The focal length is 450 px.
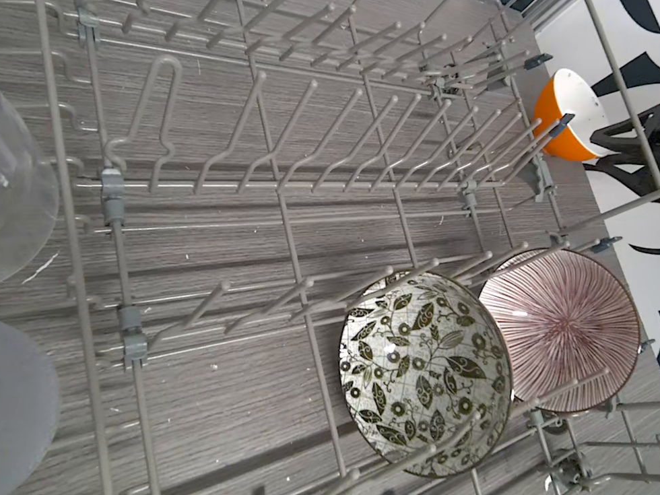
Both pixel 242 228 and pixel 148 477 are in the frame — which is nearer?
pixel 148 477

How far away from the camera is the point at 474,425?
288 millimetres

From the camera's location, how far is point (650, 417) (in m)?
0.54

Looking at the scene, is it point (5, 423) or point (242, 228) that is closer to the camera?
point (5, 423)

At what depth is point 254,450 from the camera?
279mm

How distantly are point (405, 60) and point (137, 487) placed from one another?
457 millimetres

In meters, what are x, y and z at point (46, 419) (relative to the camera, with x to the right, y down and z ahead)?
(-0.116, 0.066, 0.178)

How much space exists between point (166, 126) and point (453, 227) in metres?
0.29

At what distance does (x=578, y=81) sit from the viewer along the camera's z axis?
1.975 ft

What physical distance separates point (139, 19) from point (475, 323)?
31.6 cm

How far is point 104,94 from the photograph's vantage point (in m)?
0.30

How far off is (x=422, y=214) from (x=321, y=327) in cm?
16.4

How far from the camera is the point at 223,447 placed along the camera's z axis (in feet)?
0.88

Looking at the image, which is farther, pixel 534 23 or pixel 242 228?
pixel 534 23

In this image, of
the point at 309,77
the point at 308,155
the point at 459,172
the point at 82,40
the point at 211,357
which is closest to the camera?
the point at 211,357

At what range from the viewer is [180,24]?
0.35 meters

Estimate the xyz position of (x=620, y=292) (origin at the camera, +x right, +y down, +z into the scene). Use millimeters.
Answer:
(212, 32, 337)

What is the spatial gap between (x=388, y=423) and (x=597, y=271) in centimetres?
19.0

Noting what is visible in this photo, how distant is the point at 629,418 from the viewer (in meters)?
0.51

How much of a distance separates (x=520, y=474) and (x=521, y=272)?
0.17 meters

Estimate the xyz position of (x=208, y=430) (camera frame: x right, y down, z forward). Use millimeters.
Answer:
(-74, 104, 268)

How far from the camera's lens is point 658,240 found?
0.65 m

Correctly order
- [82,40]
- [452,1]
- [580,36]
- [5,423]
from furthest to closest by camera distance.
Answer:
[580,36], [452,1], [82,40], [5,423]
